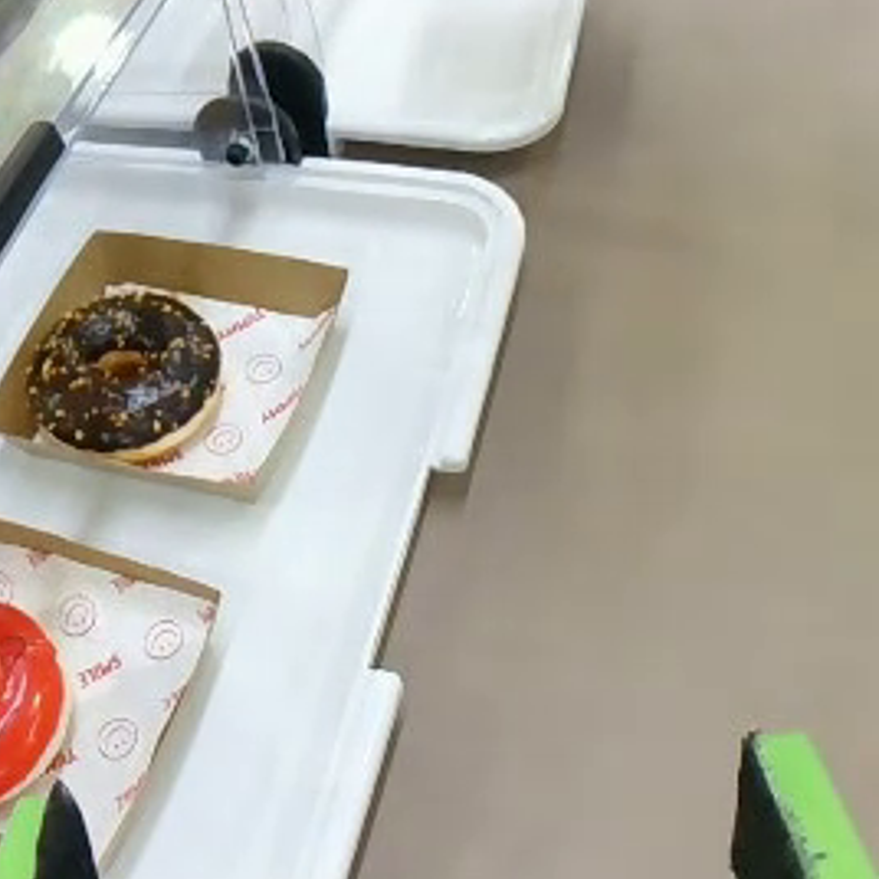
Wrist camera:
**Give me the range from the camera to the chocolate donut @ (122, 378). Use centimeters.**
54.7

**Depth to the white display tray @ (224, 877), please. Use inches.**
16.9

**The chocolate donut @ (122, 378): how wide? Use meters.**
0.089

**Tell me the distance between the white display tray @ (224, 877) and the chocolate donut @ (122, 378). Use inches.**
9.2

